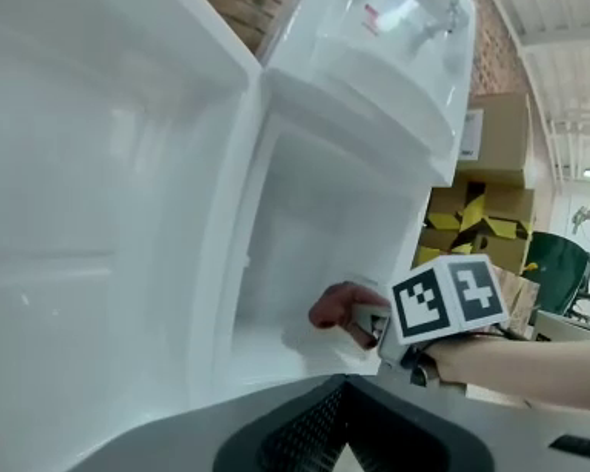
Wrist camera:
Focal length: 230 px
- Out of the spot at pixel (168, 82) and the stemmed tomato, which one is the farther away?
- I can't see the stemmed tomato here.
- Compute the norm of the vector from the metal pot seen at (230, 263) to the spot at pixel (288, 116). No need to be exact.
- I don't see the metal pot anywhere in the frame.
